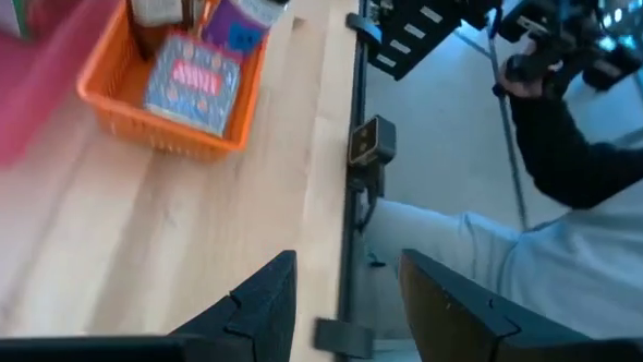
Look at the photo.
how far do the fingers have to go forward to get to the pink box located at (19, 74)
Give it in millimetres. 179 mm
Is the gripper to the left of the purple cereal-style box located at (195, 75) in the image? no
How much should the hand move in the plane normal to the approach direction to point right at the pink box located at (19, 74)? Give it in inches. left: 9.1 in, then up: 2.1 in
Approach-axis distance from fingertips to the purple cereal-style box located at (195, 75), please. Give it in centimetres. 19.6 cm
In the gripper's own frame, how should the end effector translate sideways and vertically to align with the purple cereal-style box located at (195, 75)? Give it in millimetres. left: 104 mm, then up: 52 mm
